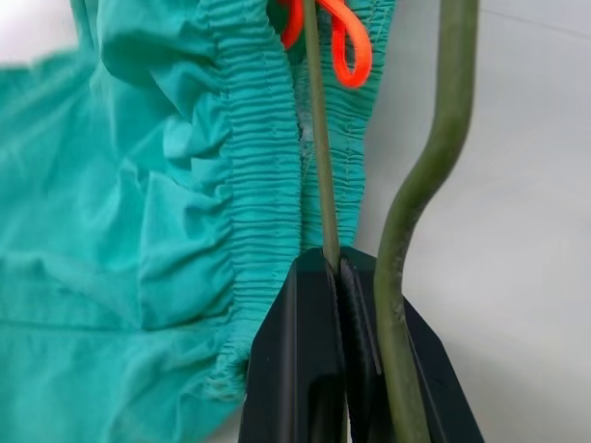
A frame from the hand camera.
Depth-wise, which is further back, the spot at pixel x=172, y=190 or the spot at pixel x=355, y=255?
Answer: the spot at pixel x=172, y=190
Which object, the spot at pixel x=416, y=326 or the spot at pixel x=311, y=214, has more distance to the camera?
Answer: the spot at pixel x=311, y=214
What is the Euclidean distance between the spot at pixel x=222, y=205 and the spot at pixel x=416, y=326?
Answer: roughly 2.5 in
